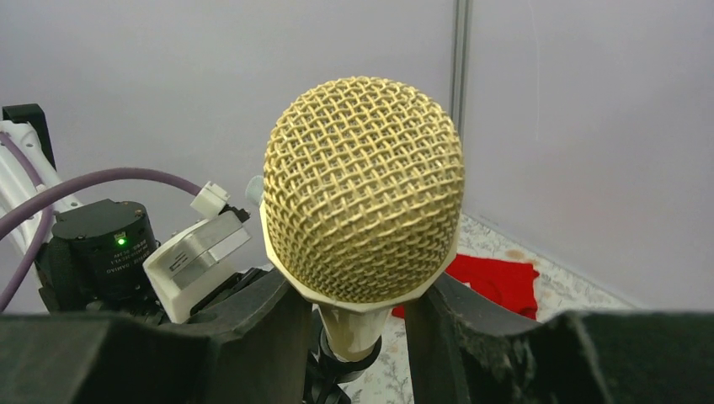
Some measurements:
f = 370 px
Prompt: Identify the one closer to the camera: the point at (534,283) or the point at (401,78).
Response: point at (534,283)

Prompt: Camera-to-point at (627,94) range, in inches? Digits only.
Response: 22.3

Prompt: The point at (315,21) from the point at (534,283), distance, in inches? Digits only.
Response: 25.6

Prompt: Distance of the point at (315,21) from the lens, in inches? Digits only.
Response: 27.5

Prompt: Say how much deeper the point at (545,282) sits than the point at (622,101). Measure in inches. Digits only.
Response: 4.3

